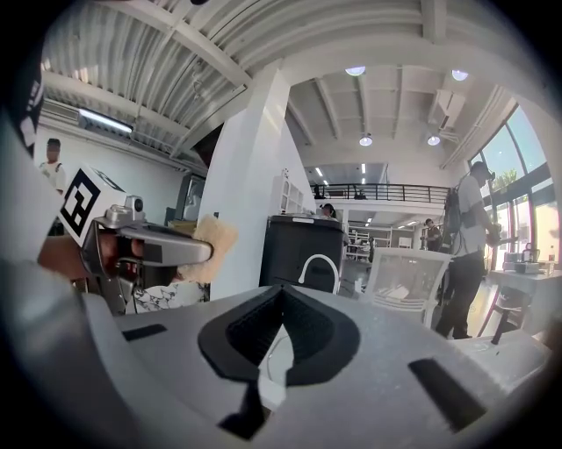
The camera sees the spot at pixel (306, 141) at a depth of 6.52 m.
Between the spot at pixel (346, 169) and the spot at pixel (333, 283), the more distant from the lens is the spot at pixel (346, 169).
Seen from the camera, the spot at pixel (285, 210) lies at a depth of 2.48 m.
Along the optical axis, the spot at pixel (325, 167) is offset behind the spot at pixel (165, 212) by 3.73 m.
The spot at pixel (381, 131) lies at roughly 4.61 m from the camera.
